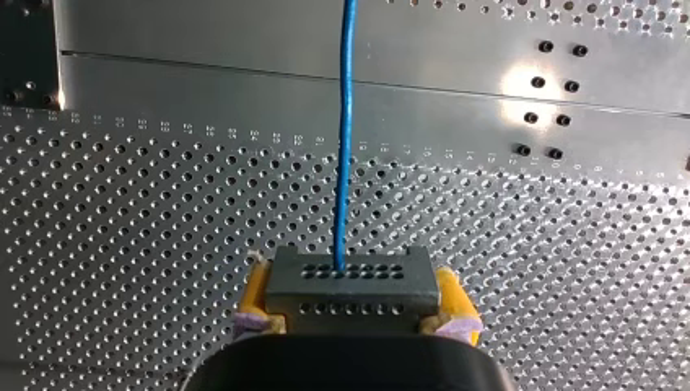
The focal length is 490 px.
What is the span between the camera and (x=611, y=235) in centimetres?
47.8

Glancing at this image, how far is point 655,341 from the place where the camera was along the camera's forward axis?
0.516m

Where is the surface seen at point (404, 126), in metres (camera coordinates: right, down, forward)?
(0.052, -0.075, 0.443)

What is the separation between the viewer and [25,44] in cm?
41.6

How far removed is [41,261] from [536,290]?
0.492 metres

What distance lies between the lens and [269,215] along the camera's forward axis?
46.9 centimetres

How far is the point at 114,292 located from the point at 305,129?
0.832 feet

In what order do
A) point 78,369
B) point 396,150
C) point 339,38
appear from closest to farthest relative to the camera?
point 339,38
point 396,150
point 78,369

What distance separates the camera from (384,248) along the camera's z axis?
48.1 centimetres

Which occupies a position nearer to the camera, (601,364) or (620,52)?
(620,52)

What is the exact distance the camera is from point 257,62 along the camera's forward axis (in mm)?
426

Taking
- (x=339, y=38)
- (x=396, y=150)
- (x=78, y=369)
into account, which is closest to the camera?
(x=339, y=38)

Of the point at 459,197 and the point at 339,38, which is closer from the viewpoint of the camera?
the point at 339,38

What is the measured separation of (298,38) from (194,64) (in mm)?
94

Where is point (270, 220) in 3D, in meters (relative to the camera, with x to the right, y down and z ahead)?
(-0.073, 0.011, 0.471)

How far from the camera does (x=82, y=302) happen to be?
49.5cm

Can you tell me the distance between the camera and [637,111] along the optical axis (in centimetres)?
44.1

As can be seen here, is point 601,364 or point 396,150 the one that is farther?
point 601,364

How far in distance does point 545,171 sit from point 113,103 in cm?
39.7

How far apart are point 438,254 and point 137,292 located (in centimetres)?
30.3

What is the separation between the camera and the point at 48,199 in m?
0.462

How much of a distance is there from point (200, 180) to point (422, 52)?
23.1 centimetres

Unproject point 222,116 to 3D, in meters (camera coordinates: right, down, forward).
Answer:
(-0.112, -0.083, 0.440)
